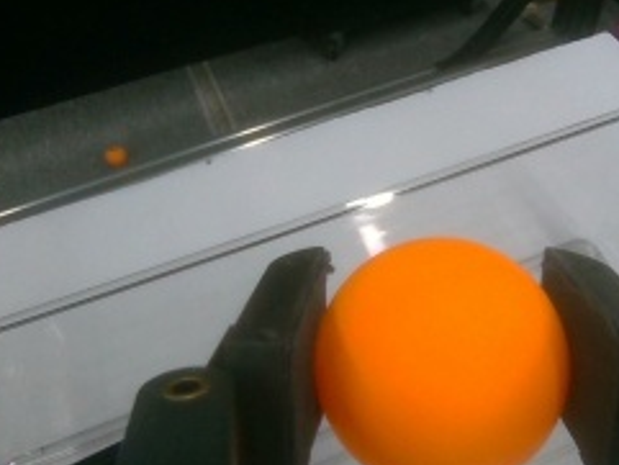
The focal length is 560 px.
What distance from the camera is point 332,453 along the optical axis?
19.7cm

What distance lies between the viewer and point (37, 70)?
115.1 cm

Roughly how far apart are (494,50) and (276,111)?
602 millimetres

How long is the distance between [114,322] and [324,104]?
1122mm

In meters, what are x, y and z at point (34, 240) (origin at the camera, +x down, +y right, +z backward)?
(0.004, -0.126, -0.277)

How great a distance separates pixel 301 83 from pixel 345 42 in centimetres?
18.5

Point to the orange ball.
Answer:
(440,360)

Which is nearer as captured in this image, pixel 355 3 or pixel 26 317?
pixel 26 317

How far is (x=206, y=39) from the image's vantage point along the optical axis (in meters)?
1.23

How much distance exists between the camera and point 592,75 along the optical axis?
1.002ft

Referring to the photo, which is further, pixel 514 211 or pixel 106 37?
pixel 106 37

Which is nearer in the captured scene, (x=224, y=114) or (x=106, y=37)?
(x=106, y=37)

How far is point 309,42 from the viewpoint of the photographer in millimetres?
1431

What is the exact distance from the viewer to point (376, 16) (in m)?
1.39

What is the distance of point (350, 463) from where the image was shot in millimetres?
194

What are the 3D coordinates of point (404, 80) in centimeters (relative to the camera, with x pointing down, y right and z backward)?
(-36.2, 23.1, -133.3)

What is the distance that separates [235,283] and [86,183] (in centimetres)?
106.1

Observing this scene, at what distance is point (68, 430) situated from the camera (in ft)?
0.70
